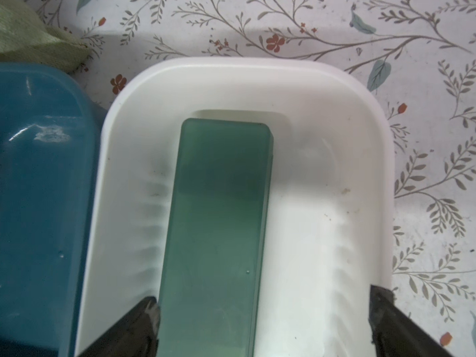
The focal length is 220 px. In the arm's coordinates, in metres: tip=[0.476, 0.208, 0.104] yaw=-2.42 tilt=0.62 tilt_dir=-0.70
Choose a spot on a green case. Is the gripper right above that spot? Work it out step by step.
Green case: pixel (210, 282)
Going straight down, the gripper lands at: (276, 268)
Offset right in the picture ≈ -0.045 m
Offset up in the picture ≈ -0.006 m
Picture right, in the arm's axes = (cos(yaw), sin(yaw)) = (cos(-2.42), sin(-2.42)) = (-0.751, -0.661)
Picture up, in the arm's axes = (-sin(yaw), cos(yaw)) = (0.661, -0.751)
Move = offset right * picture right + offset up * picture up = -0.045 * (-0.751, -0.661) + (-0.006) * (0.661, -0.751) = (0.030, 0.034) m
New position = tip + move = (0.476, 0.208) + (0.030, 0.034) = (0.506, 0.242) m
Distance to move = sqrt(0.030^2 + 0.034^2) = 0.045 m
Lined up (within 0.02 m)? 0.045 >= 0.02, so no
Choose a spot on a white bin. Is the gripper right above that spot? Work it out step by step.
White bin: pixel (328, 234)
Going straight down, the gripper lands at: (276, 268)
Offset right in the picture ≈ 0.042 m
Offset up in the picture ≈ 0.026 m
Picture right, in the arm's axes = (cos(yaw), sin(yaw)) = (cos(-2.42), sin(-2.42)) = (-0.751, -0.661)
Picture up, in the arm's axes = (-sin(yaw), cos(yaw)) = (0.661, -0.751)
Move = offset right * picture right + offset up * picture up = 0.042 * (-0.751, -0.661) + 0.026 * (0.661, -0.751) = (-0.014, -0.047) m
New position = tip + move = (0.476, 0.208) + (-0.014, -0.047) = (0.462, 0.161) m
Distance to move = sqrt((-0.014)^2 + (-0.047)^2) = 0.049 m
Lined up (within 0.02 m)? 0.049 >= 0.02, so no
